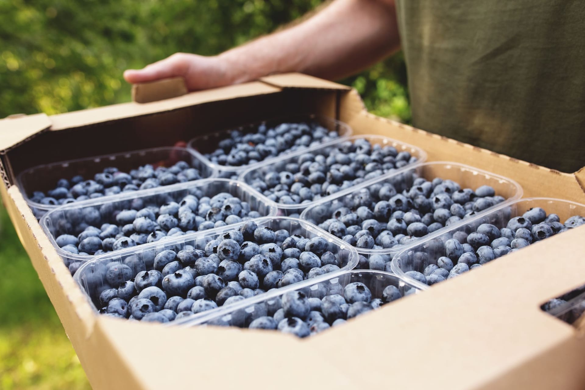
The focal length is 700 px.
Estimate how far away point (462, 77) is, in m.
0.58
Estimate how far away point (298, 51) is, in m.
0.73
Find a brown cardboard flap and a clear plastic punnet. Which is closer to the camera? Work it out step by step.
Brown cardboard flap: at (158, 106), depth ≈ 60.9 cm
Clear plastic punnet: at (200, 239), depth ≈ 47.1 cm
Comparison: 47.1 < 60.9
Closer to the camera: clear plastic punnet
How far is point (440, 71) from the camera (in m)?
0.60
